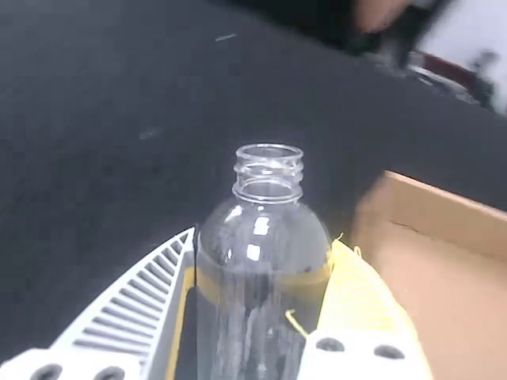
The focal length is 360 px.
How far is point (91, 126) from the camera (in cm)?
32.1
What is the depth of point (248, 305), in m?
0.107
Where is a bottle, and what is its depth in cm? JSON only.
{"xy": [264, 262], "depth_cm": 10.5}
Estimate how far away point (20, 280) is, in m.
0.242
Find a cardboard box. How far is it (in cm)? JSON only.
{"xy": [443, 245], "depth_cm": 30.4}
